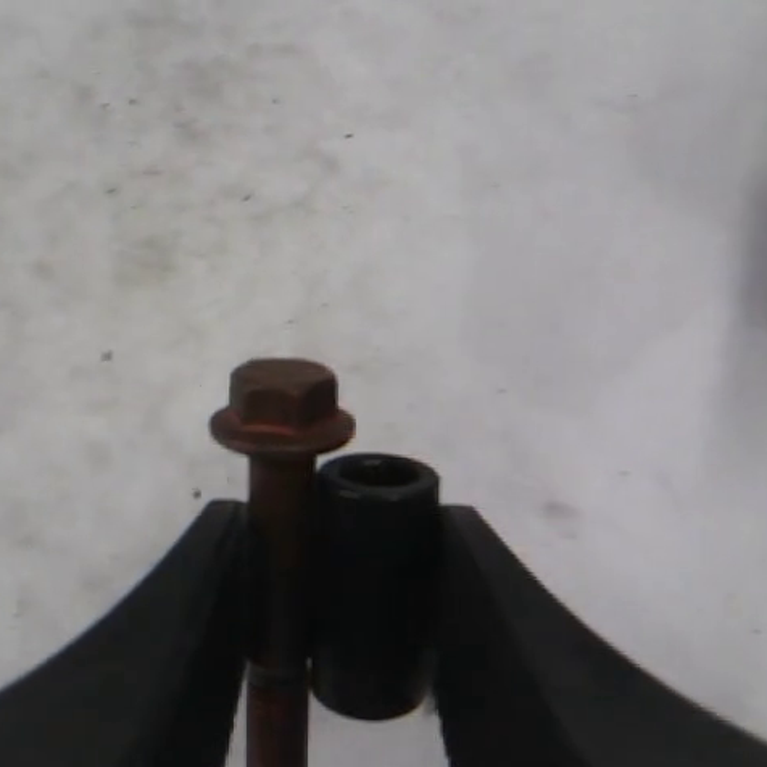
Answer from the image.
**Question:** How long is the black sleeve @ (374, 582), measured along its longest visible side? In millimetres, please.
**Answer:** Approx. 37 mm.

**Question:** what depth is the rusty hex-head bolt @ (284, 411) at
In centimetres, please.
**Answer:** Approx. 10.8 cm.

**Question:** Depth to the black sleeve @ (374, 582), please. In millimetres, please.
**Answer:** Approx. 109 mm.

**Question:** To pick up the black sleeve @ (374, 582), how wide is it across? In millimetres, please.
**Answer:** Approx. 17 mm.

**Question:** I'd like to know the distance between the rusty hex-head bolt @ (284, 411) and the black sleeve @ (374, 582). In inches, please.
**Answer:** Approx. 1.0 in.

